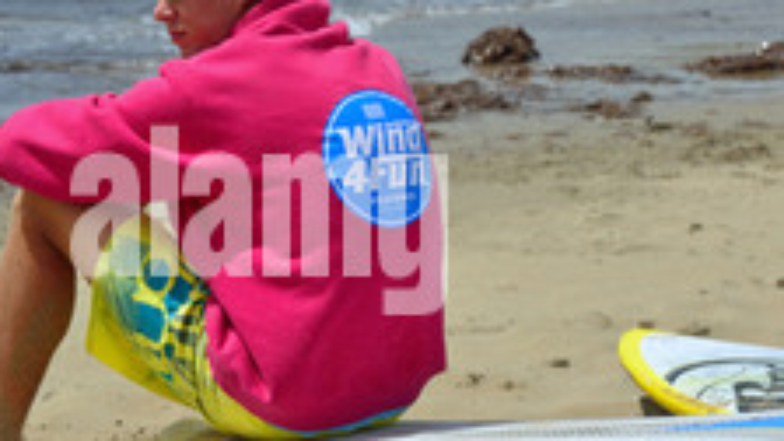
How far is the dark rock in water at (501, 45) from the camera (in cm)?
2031.2
